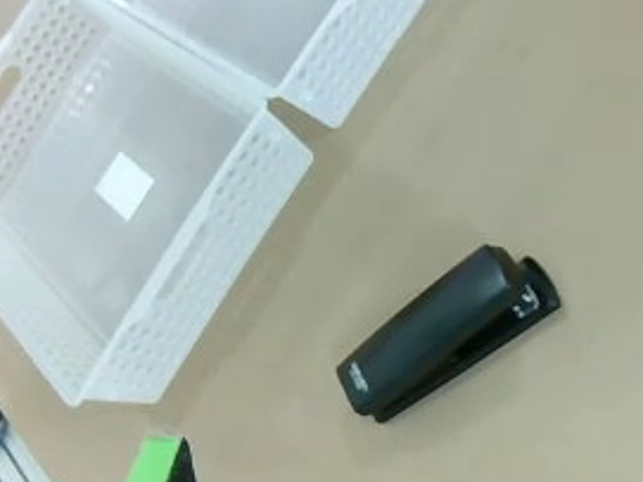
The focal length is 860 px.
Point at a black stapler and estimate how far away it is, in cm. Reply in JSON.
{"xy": [489, 297], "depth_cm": 41.6}
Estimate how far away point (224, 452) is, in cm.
50.2
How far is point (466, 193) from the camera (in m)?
0.487
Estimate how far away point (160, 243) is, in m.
0.578
